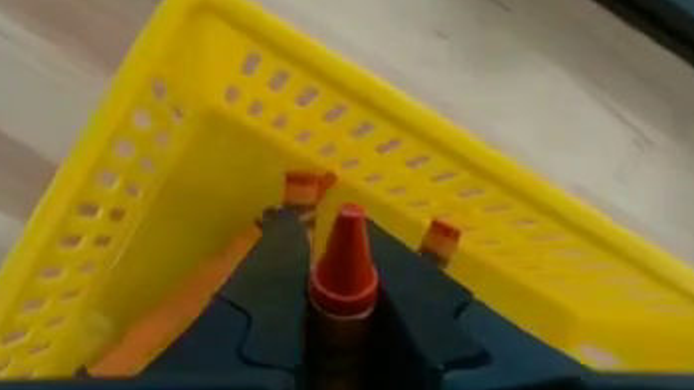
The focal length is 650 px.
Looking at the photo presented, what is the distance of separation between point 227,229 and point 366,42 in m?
0.066

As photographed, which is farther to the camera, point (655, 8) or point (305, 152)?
point (655, 8)

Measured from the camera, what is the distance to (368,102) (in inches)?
5.00

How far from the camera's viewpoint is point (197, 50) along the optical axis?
0.130 m

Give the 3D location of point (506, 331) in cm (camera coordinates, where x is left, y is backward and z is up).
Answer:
(-1.6, -7.1, -1.4)

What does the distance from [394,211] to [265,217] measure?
36 millimetres

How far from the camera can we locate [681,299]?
0.151m

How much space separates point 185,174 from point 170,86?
42mm

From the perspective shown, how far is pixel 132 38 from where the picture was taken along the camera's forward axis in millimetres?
166

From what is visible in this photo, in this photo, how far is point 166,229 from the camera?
0.167 meters

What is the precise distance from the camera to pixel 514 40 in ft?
0.650

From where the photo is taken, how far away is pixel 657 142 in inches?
8.36

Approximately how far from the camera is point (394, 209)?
179 mm

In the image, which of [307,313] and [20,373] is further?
[20,373]

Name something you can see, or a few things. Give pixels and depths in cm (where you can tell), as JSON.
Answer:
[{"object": "yellow tray", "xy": [221, 54], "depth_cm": 13.3}, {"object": "orange crayon", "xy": [341, 263]}]

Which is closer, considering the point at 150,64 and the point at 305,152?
the point at 150,64

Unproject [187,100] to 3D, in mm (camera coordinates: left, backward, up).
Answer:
(39, -154, 23)

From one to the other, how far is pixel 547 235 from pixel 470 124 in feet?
0.174
